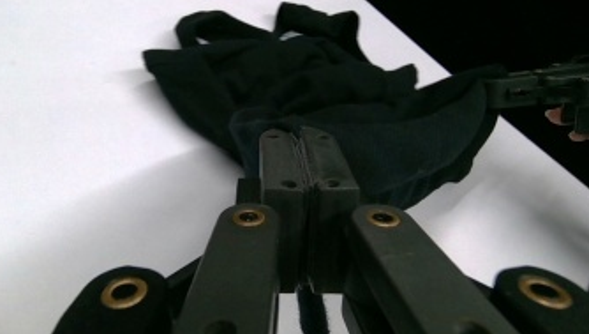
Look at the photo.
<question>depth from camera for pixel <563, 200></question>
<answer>446 millimetres</answer>
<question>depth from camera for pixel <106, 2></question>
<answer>337 millimetres</answer>
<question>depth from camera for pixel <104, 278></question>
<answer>60 millimetres</answer>
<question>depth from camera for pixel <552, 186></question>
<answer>457 millimetres</answer>
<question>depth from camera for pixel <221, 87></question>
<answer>287 millimetres</answer>
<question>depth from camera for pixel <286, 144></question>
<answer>116 millimetres</answer>
